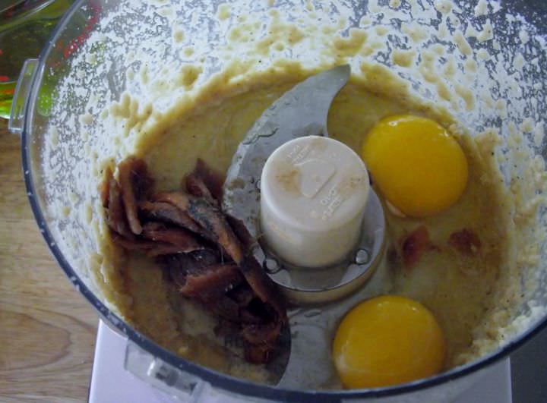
Question: 2 cm wide hole, the plastic center spindle pass or not
a) No
b) Yes
Answer: a) No

Question: Does the raw egg at pixel (387, 343) have a width larger than 2.2 cm?
a) Yes
b) No
Answer: a) Yes

Question: how far is it the metal s-shaped blade at pixel (274, 134) to the plastic center spindle at pixel (312, 201)
a) 3.1 cm
b) 6.1 cm
Answer: b) 6.1 cm

